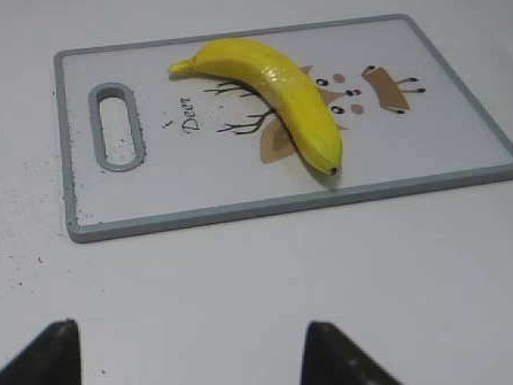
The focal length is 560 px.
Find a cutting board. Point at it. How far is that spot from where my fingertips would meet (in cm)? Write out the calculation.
Where the fingertips would meet: pixel (191, 366), depth ≈ 12.0 cm
Cutting board: pixel (163, 153), depth ≈ 46.0 cm
Ahead = object depth − fingertip depth = 46.0 − 12.0 = 34.0 cm
Right of the fingertips ≈ -1.7 cm
Down from the fingertips ≈ -8.2 cm
Distance = √(ahead² + right² + down²) = √(34.0² + (-1.7)² + (-8.2)²) = 35.0 cm
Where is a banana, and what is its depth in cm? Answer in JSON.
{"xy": [248, 61], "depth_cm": 48.6}
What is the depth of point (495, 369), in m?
0.342
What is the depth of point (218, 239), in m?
0.410
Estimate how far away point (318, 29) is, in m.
0.559
